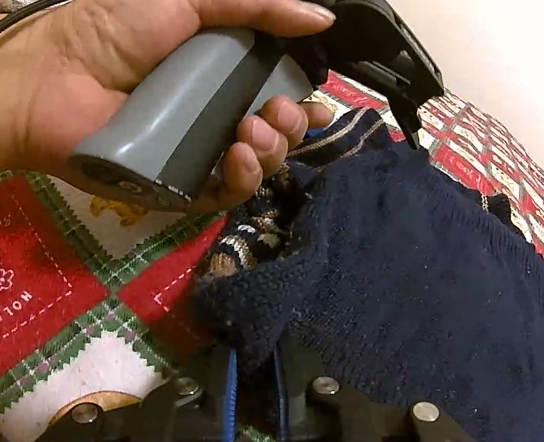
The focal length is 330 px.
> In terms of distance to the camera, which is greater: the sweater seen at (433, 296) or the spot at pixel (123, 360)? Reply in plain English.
When the sweater seen at (433, 296) and the spot at pixel (123, 360) are compared by camera distance, the farther is the sweater seen at (433, 296).
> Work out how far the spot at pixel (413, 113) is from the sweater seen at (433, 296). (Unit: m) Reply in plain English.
Straight-line distance, the spot at pixel (413, 113) to the sweater seen at (433, 296): 0.118 m.
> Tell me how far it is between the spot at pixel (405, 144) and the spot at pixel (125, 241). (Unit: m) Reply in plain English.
From the spot at pixel (405, 144) to the spot at pixel (125, 241) it is 0.260 m.
